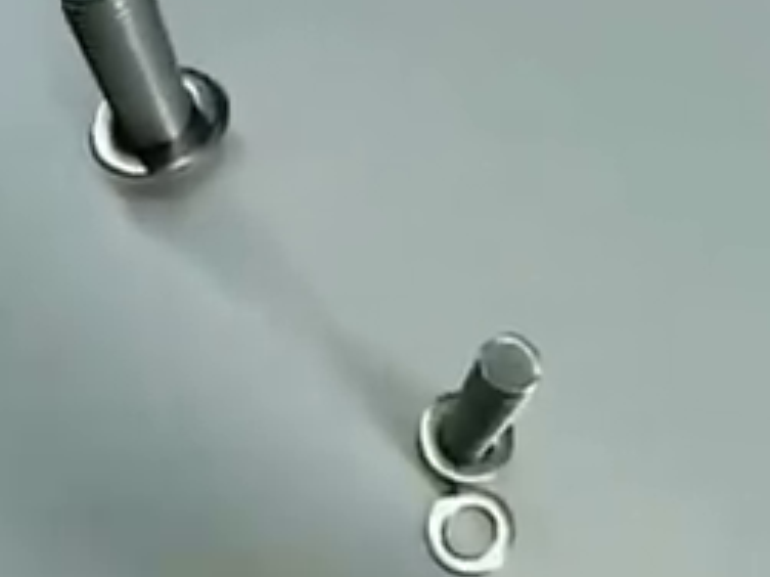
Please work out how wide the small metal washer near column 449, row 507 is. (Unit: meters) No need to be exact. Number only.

0.02

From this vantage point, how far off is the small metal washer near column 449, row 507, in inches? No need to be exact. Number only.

5

